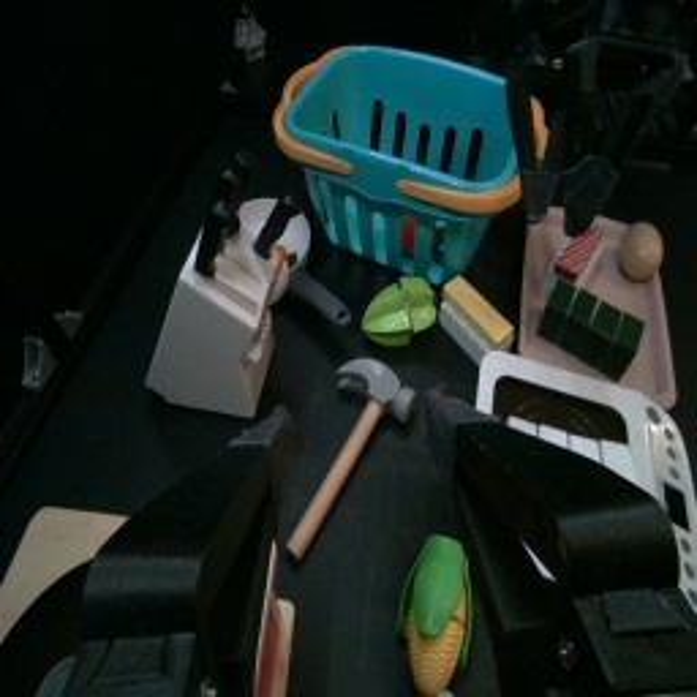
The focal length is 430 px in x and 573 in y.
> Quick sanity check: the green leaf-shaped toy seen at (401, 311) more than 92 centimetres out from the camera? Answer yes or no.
no
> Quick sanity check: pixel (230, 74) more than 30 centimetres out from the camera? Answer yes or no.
yes
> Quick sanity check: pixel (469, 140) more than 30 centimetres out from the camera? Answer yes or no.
yes
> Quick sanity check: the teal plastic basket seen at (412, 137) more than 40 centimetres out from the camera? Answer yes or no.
yes
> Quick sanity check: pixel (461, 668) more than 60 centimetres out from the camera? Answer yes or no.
no
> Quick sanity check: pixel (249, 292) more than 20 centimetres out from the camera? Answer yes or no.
yes
